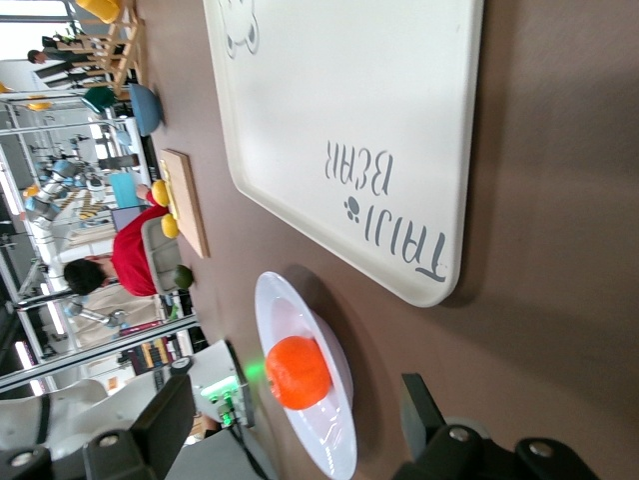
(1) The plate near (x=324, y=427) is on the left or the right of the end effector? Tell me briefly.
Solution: Hmm, right.
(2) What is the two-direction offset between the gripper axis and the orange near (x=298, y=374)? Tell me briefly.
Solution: Go 0.4 in to the left and 3.7 in down.
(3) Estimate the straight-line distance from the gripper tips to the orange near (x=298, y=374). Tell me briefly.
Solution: 8.7 in from the fingertips.
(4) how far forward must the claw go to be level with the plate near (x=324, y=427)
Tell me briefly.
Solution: Roughly 9.2 in ahead of the tips.
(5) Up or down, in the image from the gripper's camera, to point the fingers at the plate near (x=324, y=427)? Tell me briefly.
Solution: Down, in the image.
